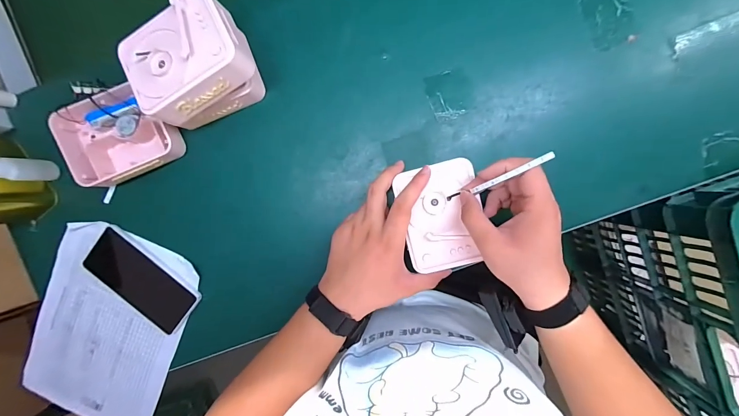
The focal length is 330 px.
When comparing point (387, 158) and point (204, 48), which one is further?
point (387, 158)

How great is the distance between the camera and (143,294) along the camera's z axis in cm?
45.9

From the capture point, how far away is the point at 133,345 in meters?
0.47

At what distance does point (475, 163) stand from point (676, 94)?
0.25 meters

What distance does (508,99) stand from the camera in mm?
409

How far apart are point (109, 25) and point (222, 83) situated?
0.50 meters

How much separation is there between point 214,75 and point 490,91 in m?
0.32

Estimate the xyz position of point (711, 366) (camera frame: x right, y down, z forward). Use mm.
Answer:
(446, 207, 426)

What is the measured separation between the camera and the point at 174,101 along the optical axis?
34.7cm

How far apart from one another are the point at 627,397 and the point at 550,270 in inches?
5.93

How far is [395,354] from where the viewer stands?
14.86 inches

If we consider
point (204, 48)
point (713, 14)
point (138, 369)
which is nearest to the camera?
point (204, 48)

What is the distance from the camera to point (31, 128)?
47.4 centimetres

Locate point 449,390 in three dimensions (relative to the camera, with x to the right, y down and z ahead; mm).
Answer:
(77, 177, 317)

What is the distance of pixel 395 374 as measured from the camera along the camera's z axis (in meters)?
0.35

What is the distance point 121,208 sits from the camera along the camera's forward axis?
0.47 metres

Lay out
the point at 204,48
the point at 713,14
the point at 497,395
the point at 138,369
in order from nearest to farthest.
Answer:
the point at 497,395
the point at 204,48
the point at 713,14
the point at 138,369

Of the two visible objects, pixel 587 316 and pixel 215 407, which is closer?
pixel 587 316

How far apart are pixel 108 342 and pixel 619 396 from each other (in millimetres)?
643

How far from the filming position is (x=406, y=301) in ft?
1.75

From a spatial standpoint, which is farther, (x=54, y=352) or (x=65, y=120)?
(x=54, y=352)

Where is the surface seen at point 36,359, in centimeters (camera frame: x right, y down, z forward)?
(-49.0, 22.3, 48.0)

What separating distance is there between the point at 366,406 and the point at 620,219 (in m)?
0.49
